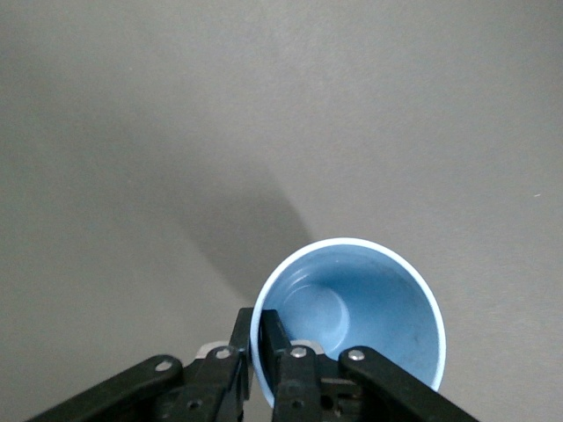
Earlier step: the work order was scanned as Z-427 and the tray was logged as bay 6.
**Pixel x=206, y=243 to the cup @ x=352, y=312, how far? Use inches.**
4.9

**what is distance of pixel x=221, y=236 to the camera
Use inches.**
10.6

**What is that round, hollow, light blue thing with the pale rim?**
It looks like a blue cup.

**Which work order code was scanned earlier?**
Z-427

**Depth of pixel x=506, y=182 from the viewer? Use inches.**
9.7

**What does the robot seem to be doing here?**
Picking up or holding a cup

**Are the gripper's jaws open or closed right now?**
Closed on a rim

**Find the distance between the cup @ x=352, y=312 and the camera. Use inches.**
8.6

